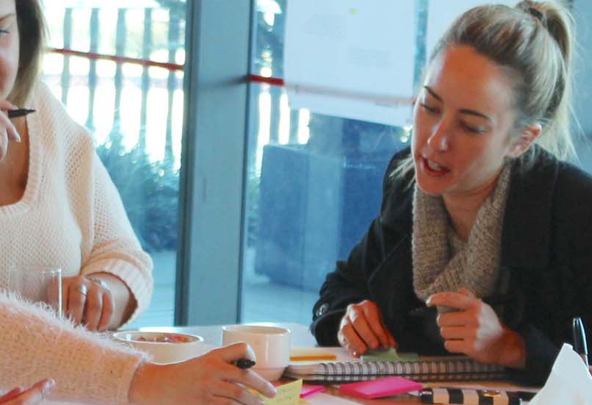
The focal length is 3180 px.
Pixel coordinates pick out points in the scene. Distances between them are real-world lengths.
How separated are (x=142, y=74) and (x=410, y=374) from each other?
657 centimetres

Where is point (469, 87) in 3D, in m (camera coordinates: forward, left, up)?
(5.49, -0.30, 0.20)

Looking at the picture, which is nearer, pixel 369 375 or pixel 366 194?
pixel 369 375

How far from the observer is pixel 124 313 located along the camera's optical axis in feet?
19.0

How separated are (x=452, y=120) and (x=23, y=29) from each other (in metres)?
1.08

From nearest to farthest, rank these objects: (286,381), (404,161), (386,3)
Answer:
(286,381) < (404,161) < (386,3)

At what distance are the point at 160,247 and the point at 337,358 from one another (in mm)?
6391

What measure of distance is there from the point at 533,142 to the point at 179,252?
5818mm

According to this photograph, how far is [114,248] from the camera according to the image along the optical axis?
6.04 meters

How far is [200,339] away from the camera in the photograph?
197 inches

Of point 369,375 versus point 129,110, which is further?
point 129,110

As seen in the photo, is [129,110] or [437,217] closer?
[437,217]

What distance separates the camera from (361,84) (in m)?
10.6

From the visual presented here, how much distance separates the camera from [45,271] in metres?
4.92

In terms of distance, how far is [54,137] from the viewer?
6078 mm

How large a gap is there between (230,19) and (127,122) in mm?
760

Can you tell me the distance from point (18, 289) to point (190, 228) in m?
6.42

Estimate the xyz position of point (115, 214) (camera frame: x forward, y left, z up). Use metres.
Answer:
(6.21, 0.35, -0.02)

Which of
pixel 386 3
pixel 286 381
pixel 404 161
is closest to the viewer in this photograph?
pixel 286 381

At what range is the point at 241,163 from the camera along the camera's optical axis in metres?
11.4

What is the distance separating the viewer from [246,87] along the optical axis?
37.3 ft

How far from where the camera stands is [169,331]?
530cm

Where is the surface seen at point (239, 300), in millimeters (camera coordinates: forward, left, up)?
(11565, 205, -357)
